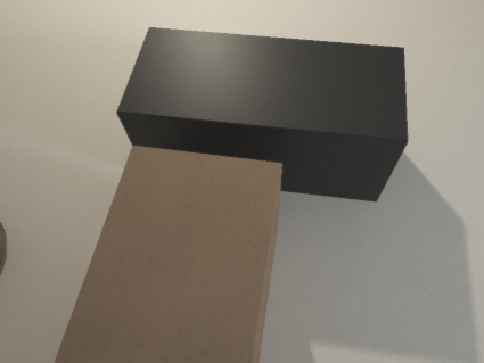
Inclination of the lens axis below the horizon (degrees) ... 60
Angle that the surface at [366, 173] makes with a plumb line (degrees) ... 0
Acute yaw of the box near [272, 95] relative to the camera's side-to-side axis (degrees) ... 9
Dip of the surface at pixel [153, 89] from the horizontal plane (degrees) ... 0
